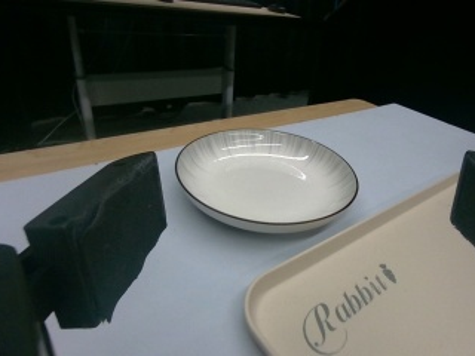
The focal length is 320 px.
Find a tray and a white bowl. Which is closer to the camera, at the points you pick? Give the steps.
Tray: at (389, 291), depth: about 24.3 cm
White bowl: at (266, 180), depth: about 36.2 cm
Depths: 24.3 < 36.2
Closer to the camera: tray
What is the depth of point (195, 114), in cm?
222.5
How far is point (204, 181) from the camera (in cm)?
33.7
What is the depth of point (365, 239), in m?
0.293
